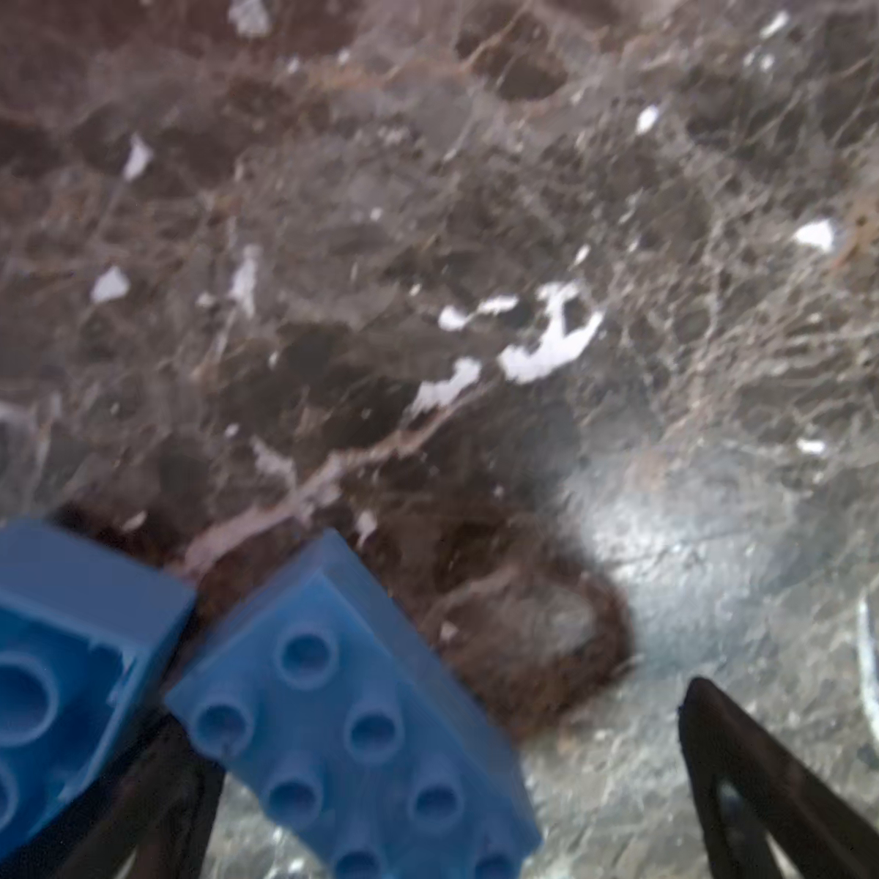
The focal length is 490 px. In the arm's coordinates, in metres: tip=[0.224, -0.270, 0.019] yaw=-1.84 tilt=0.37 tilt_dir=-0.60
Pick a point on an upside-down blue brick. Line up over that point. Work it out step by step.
Upside-down blue brick: pixel (12, 685)
Going straight down, the gripper lands at: (441, 688)
Error right in the image ≈ -0.067 m
Error up in the image ≈ 0.017 m
Image right, in the arm's axes = (cos(yaw), sin(yaw)) = (cos(-1.84), sin(-1.84)) = (-0.266, -0.964)
Image up, in the arm's axes = (-sin(yaw), cos(yaw)) = (0.964, -0.266)
Move = error right × image right + error up × image up = -0.067 × (-0.266, -0.964) + 0.017 × (0.964, -0.266) = (0.034, 0.060) m
New position = tip + move = (0.224, -0.270) + (0.034, 0.060) = (0.258, -0.210) m
Distance to move = √(0.034² + 0.060²) = 0.069 m
Lined up before moving (within 0.02 m)? 0.069 ≥ 0.02, so no
